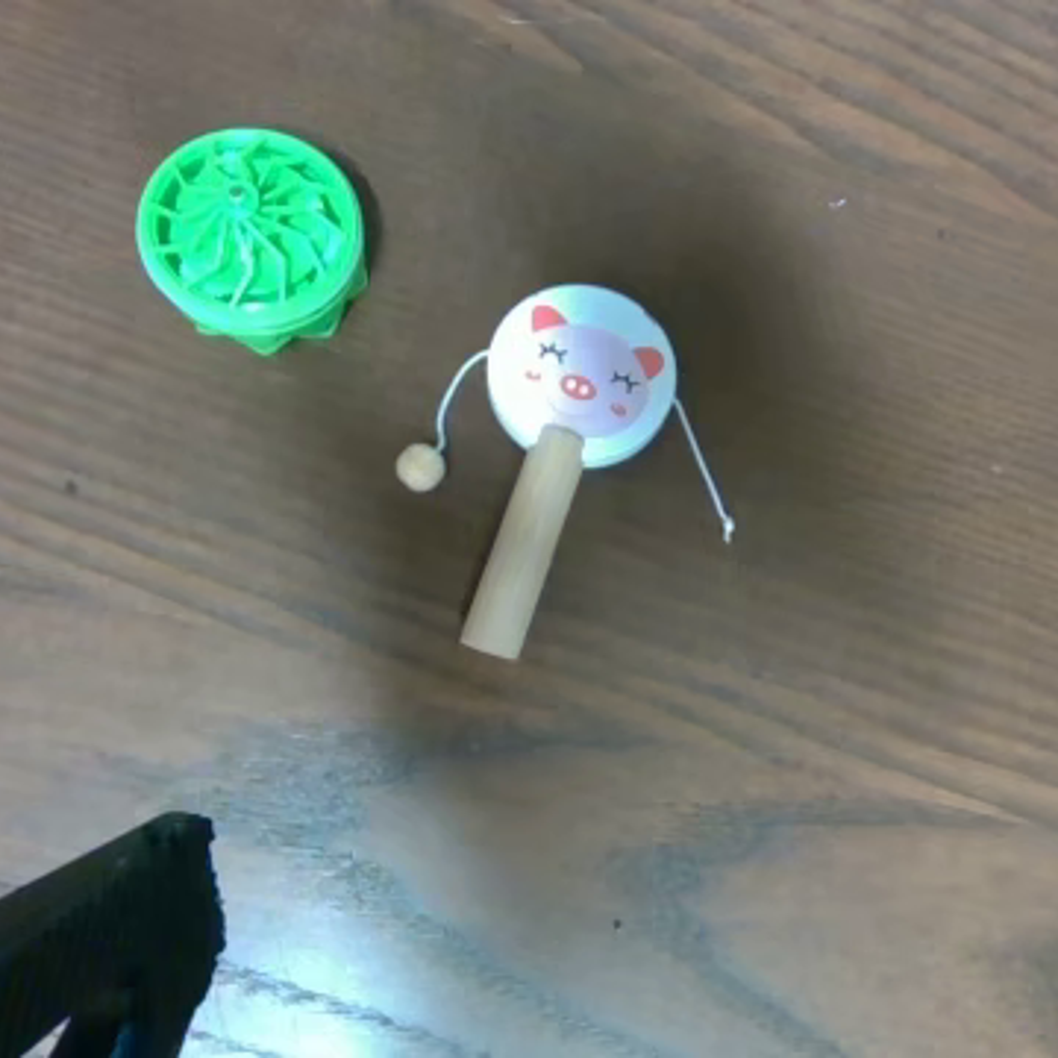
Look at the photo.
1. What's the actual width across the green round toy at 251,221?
0.051 m
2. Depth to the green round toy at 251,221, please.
0.226 m
